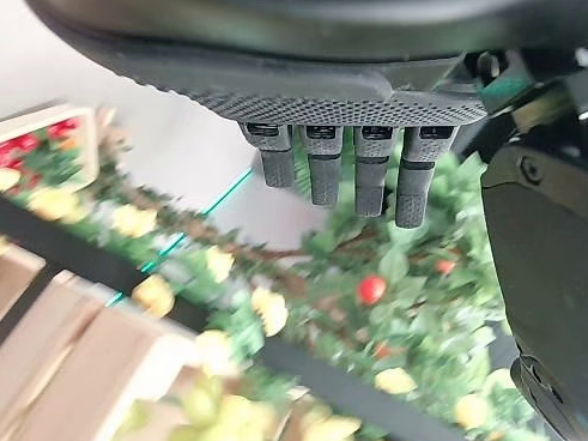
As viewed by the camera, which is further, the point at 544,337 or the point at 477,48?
the point at 544,337

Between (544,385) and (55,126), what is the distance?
1.48 meters

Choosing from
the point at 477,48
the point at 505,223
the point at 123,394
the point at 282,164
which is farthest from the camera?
the point at 123,394

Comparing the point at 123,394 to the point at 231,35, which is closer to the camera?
the point at 231,35

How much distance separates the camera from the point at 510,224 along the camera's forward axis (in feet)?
0.24

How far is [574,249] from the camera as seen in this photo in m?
0.06

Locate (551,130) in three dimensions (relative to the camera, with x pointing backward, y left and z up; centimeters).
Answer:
(-5.8, -4.3, 1.5)

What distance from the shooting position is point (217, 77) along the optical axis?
6.4 centimetres

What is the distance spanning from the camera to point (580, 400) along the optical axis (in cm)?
7.4

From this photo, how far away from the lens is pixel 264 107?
89 mm

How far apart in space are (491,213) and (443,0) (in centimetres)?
5.1

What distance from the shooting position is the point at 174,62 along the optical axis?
0.206ft

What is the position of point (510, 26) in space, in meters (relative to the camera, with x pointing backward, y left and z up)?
(-0.047, -0.029, 0.026)

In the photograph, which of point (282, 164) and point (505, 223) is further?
point (282, 164)

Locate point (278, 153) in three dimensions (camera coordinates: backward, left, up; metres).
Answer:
(-0.150, 0.006, 0.027)

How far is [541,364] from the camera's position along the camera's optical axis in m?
0.08

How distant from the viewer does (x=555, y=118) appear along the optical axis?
56 mm

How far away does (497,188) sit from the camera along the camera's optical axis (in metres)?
0.07

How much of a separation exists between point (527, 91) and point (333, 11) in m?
0.04

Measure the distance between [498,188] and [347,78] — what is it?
0.130ft

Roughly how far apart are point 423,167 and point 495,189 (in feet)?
0.26

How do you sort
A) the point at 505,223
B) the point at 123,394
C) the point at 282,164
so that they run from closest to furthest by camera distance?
the point at 505,223, the point at 282,164, the point at 123,394
